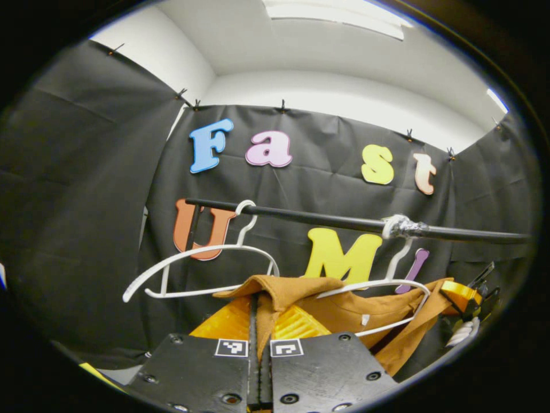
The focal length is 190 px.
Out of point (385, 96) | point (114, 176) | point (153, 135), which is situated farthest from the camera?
point (385, 96)

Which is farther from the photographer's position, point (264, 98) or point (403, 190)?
point (264, 98)

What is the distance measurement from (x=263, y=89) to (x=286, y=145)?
3.742 ft

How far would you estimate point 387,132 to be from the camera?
81.5cm

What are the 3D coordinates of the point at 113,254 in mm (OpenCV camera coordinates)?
(-740, 247, 577)

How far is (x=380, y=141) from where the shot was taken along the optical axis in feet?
2.645

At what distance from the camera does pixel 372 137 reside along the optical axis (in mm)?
816

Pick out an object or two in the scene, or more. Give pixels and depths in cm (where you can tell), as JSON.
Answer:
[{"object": "brown garment", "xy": [354, 313]}, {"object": "black rail", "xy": [325, 221], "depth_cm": 23.3}, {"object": "white hanger", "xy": [392, 282]}]

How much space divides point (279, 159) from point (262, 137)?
0.552 ft

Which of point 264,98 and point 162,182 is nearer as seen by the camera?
point 162,182

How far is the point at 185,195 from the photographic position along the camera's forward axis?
0.816 meters

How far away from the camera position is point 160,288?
71.4 centimetres

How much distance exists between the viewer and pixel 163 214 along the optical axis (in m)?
0.782

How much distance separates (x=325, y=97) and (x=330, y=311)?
1.719 meters

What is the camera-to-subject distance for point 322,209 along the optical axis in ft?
2.498

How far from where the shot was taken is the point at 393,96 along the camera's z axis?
124.7 centimetres

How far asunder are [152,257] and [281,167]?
0.814 m

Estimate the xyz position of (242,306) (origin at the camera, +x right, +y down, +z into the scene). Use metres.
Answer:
(-0.022, 0.079, 0.110)
